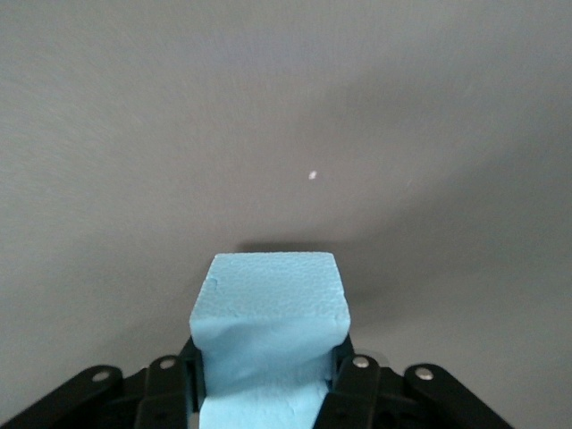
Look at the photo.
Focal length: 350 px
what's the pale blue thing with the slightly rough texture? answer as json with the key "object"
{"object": "foam-like block"}

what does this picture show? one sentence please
a black robot gripper is holding a light blue, foam-like block in front of a plain grey surface.

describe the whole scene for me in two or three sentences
a light blue block with a slightly rough surface sits between the black jaws of a gripper at the bottom of the view. behind it is a plain grey surface with soft shadows, and there's one tiny white speck on it. nothing else is around.

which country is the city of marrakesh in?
morocco

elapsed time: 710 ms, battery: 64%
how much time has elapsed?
710 ms

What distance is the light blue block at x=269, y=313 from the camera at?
Approximately 12.7 cm.

